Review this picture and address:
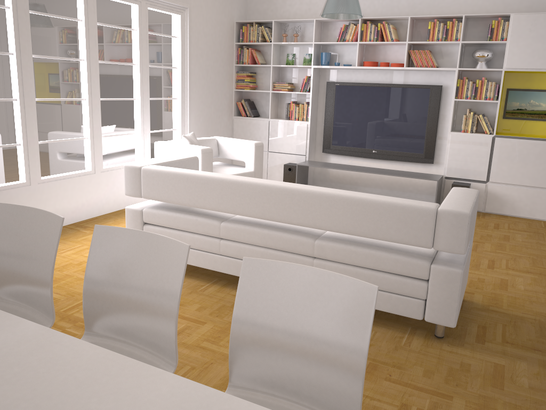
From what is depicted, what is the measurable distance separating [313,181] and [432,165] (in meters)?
1.83

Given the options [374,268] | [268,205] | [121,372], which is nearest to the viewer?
[121,372]

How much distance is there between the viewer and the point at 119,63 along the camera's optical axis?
5.41 meters

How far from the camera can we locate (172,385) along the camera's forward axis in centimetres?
125

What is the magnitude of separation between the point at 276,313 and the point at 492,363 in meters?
1.79

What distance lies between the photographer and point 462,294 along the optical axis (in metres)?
3.01

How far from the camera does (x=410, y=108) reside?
6612 millimetres

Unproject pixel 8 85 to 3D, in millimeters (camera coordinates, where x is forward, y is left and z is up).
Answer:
(4271, 2387, 992)

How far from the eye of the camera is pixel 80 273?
12.4ft

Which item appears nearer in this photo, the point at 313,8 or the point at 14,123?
the point at 14,123

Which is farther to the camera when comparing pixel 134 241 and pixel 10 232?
pixel 10 232

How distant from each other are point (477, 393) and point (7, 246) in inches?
95.4

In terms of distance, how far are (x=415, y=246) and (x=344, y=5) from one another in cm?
291

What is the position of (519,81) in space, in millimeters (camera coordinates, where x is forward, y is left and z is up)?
(6031, -3146, 1442)

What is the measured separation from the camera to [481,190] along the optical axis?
619cm

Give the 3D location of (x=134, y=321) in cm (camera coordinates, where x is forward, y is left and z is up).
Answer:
(185, 54, -49)

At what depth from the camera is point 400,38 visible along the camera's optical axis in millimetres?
6582

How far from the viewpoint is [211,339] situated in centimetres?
286

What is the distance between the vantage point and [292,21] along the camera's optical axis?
7.08 metres

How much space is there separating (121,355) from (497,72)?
20.2ft

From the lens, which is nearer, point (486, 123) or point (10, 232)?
point (10, 232)

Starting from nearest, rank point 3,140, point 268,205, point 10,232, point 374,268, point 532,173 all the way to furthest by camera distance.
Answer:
point 10,232, point 374,268, point 268,205, point 3,140, point 532,173

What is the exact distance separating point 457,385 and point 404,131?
470cm
